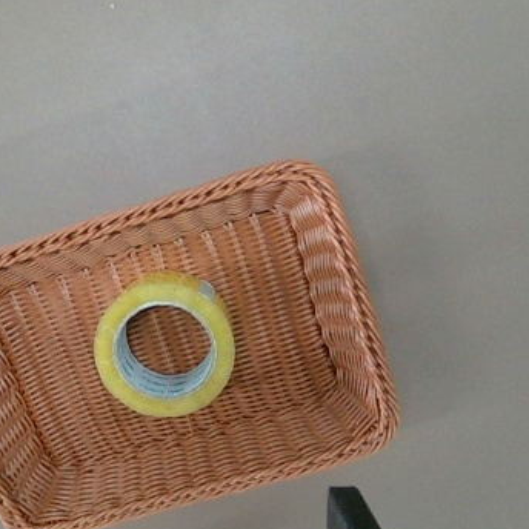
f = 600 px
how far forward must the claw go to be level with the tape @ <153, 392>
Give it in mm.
314

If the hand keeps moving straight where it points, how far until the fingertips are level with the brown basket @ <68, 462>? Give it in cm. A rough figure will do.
37

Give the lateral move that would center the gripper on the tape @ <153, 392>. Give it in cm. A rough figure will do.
left 2

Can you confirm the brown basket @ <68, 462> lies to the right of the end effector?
no

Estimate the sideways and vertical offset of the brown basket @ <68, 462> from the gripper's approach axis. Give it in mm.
left 103, then down 142

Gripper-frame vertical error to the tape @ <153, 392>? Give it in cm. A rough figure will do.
down 6

